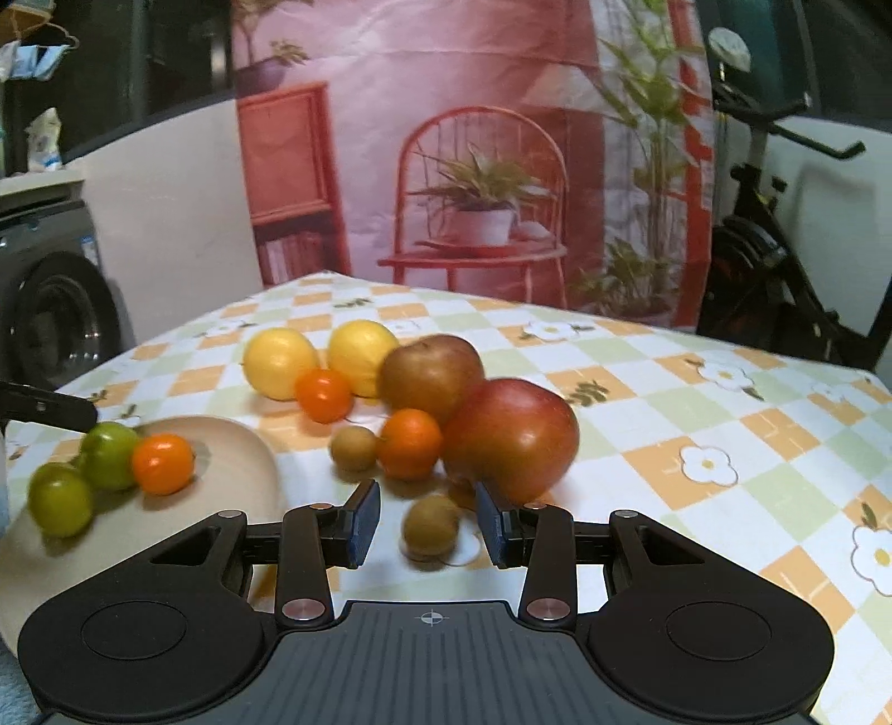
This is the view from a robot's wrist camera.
Determine whether the small brownish fruit near (x=432, y=520) is wider than 0.5 in. Write 1 for yes and 0 for no.
=> 1
So how far away from us is the small brownish fruit near (x=432, y=520) in this picture in inches? Roughly is fine. Reply in plain English.
=> I'd say 7 in.
So how far away from us is the pale round plate in this picture in inches? Roughly is fine. Reply in plain English.
=> The depth is 9 in.
